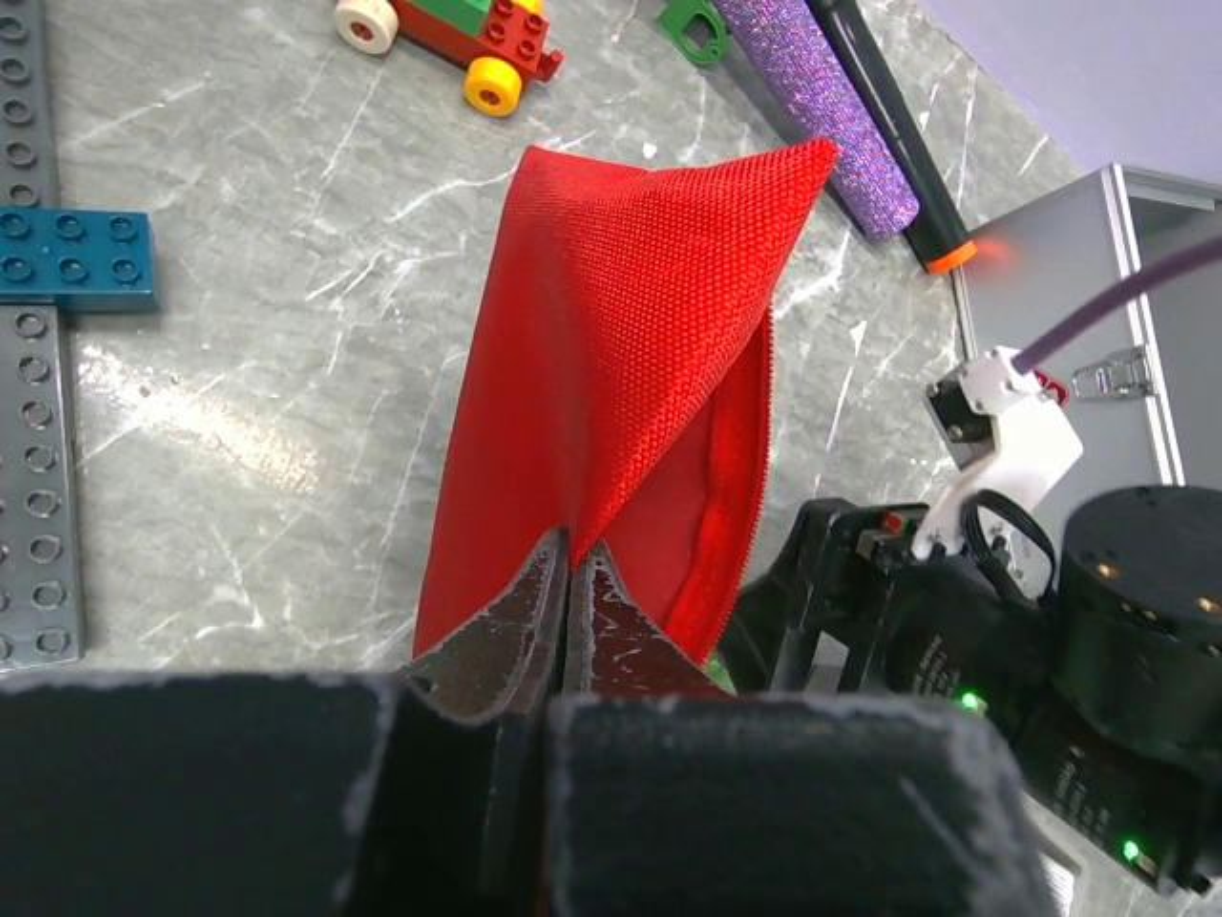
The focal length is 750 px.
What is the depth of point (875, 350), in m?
0.487
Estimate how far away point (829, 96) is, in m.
0.435
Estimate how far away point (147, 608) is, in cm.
28.6
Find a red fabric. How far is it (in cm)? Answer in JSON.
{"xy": [613, 419], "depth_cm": 13.1}
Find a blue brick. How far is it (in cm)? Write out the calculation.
Location: (79, 258)
Endpoints: (79, 211), (79, 312)
Apparent size = 312 - 211 = 101 px
Real size ≈ 3.6 cm
Depth = focal length * real size / apparent size = 750 * 3.6 / 101 = 26.7 cm
